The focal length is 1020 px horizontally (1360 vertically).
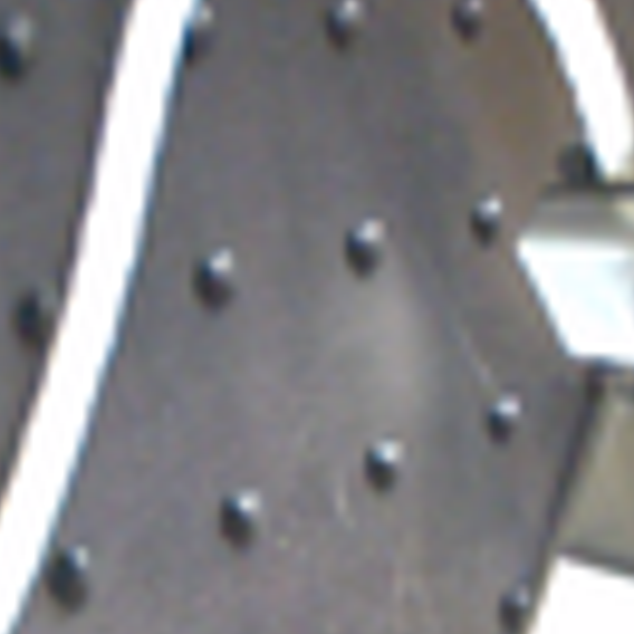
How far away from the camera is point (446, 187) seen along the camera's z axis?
15.5 centimetres

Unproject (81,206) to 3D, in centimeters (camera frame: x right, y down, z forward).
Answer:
(-2.9, -1.0, 12.3)

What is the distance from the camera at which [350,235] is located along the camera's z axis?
0.15 metres

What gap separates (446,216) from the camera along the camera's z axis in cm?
15.5

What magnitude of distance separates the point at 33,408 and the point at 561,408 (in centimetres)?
9.1

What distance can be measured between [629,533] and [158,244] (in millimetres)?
84

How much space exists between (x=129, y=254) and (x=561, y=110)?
0.264 feet

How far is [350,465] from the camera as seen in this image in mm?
146

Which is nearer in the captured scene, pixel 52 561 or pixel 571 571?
pixel 52 561

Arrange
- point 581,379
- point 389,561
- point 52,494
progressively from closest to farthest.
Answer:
point 52,494 < point 389,561 < point 581,379

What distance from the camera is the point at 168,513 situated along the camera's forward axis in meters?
0.13

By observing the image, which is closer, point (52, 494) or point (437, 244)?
point (52, 494)

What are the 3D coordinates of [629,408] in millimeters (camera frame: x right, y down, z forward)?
(54, 12, 173)

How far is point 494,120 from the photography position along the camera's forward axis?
0.16 metres

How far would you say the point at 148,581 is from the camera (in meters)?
0.13

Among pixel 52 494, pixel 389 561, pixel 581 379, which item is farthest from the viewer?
pixel 581 379

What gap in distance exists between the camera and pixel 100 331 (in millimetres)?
118

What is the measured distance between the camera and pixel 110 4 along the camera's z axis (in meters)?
0.12

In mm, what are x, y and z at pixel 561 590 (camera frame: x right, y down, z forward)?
(41, 35, 167)

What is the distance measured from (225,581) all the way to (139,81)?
0.05 m

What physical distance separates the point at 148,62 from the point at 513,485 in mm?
83

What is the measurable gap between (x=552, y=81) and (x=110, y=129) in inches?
3.26

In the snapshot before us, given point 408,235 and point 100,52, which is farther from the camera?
point 408,235
